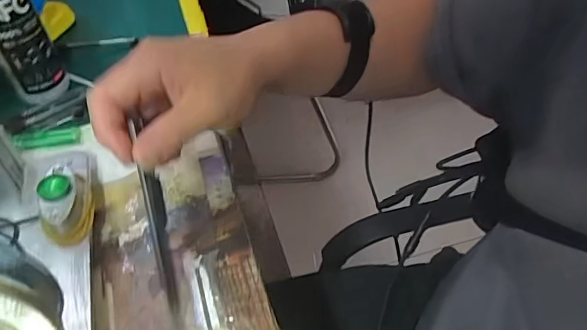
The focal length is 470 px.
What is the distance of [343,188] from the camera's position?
1.326m

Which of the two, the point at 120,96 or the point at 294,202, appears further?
the point at 294,202

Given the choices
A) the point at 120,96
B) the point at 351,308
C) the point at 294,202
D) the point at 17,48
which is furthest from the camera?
the point at 294,202

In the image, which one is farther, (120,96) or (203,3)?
(203,3)

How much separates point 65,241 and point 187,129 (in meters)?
0.138

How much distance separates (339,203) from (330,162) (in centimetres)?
12.5

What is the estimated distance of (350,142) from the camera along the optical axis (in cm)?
126.8

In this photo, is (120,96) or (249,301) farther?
(249,301)

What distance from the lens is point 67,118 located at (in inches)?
17.89

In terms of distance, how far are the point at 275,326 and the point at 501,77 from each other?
0.241 m

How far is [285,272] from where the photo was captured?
123.2cm

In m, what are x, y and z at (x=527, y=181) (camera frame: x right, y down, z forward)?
(0.151, 0.010, 0.306)

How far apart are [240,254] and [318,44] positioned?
17.2cm

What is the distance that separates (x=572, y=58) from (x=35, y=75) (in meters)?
0.446

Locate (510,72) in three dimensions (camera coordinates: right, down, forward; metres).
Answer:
(0.154, -0.065, 0.336)

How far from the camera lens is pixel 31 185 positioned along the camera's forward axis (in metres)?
0.373

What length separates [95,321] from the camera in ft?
1.038

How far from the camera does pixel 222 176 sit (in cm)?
40.1

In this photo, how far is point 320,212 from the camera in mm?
1332

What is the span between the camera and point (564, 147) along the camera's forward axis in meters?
0.265

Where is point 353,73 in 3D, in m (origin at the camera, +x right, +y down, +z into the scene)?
(0.051, -0.078, 0.401)

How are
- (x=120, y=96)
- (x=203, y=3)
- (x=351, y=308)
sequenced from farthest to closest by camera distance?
(x=203, y=3) > (x=351, y=308) > (x=120, y=96)

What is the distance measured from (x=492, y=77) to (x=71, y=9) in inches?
19.09
